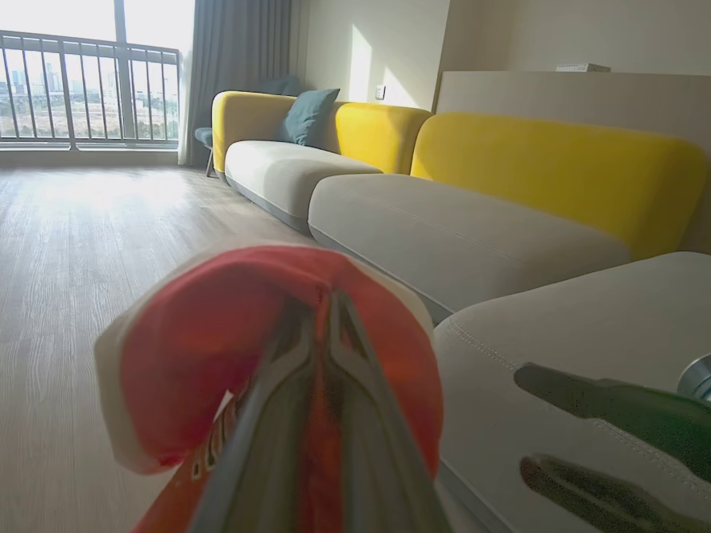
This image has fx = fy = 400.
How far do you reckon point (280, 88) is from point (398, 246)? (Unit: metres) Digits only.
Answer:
2.310
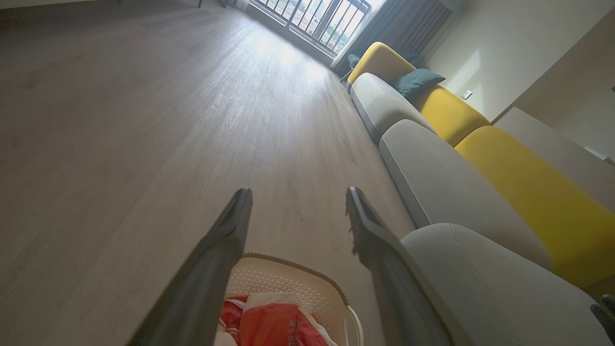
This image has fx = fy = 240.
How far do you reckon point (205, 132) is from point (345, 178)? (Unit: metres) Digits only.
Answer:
0.711
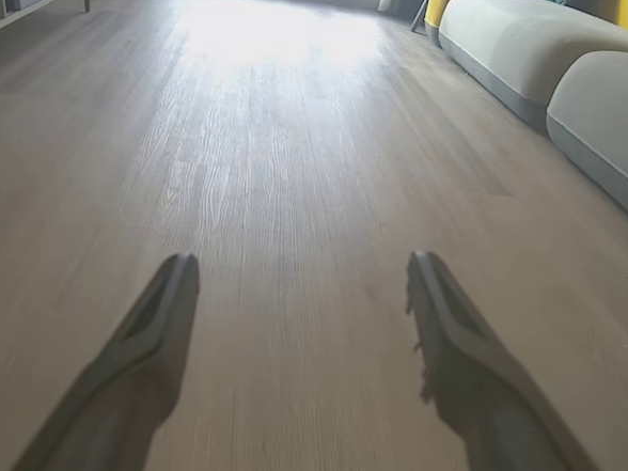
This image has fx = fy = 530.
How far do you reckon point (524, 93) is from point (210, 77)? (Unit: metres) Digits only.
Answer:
1.068
